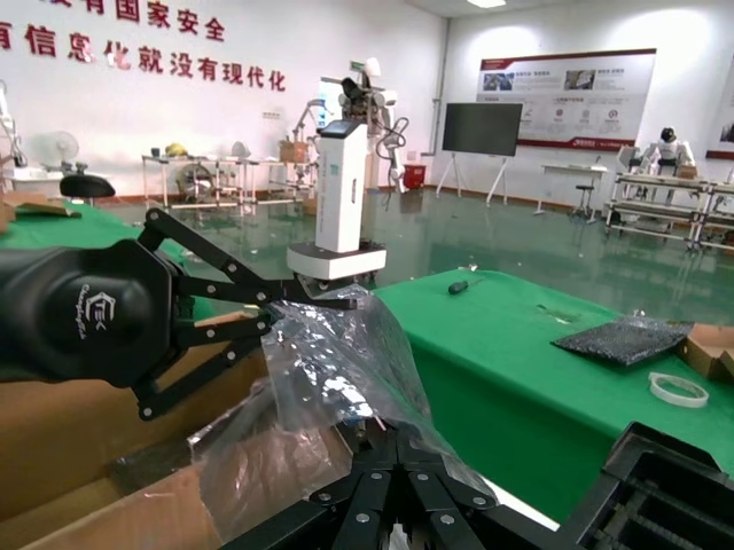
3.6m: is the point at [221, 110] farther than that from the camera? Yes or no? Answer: yes
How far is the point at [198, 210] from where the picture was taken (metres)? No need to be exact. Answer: 5.4m
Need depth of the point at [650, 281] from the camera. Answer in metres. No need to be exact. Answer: 4.1m
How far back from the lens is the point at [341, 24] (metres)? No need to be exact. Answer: 6.2m
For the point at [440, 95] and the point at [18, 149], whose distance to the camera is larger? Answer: the point at [440, 95]
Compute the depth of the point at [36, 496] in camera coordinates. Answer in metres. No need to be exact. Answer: 0.5m
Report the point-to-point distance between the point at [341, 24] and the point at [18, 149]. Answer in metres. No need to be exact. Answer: 4.2m
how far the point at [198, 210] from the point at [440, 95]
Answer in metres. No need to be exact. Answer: 4.5m
